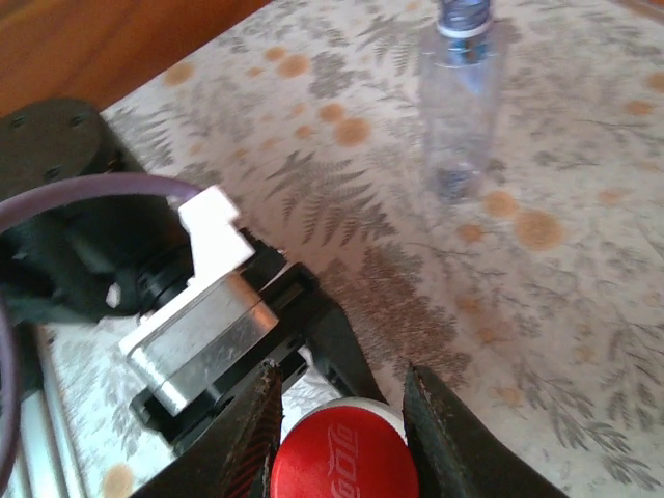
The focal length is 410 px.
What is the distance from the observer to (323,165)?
0.432 metres

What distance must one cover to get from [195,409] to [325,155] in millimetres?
323

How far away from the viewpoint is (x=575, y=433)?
27.6 cm

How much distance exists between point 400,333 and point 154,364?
246 mm

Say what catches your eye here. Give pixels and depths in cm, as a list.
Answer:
- red cap (342, 466): 7.6 cm

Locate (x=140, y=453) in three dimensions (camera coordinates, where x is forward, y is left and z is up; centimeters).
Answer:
(33.8, 16.3, -17.0)

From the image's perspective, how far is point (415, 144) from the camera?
0.416 m

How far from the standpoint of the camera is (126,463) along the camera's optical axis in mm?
337

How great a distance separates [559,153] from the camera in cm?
37.5

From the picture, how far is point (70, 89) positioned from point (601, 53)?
0.690 m

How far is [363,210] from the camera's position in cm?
39.6

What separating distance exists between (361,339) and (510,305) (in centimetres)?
12.4

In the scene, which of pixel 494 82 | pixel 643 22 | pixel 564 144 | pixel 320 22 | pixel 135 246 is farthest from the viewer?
pixel 320 22

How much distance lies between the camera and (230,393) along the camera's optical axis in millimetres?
172

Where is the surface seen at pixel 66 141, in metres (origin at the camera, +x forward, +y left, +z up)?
(0.157, 0.105, 0.044)

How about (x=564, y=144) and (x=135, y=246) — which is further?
(x=564, y=144)

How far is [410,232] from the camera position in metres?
0.373

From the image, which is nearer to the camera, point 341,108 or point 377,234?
point 377,234
